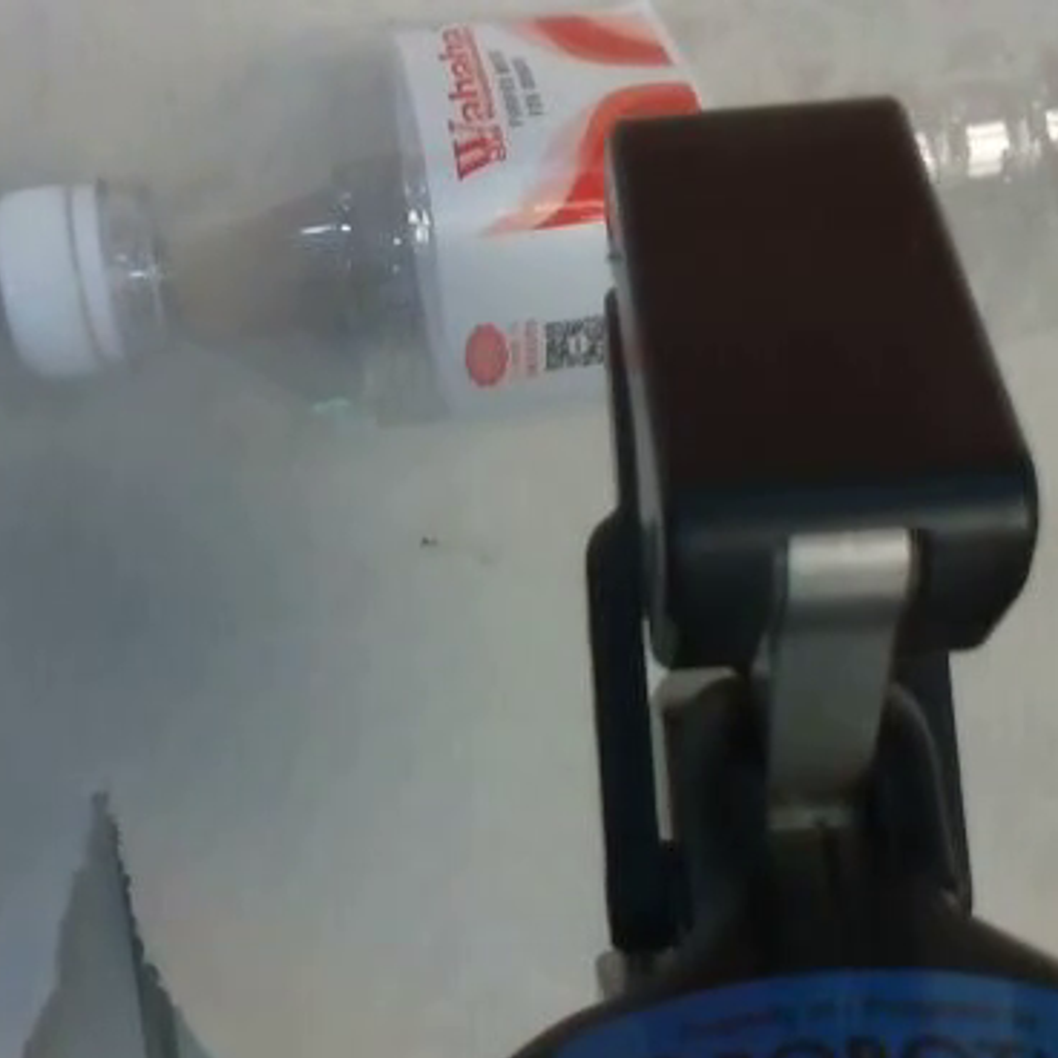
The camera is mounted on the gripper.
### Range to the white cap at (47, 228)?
0.297 metres

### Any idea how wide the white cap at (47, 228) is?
0.018 metres

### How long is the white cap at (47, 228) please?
0.032 metres

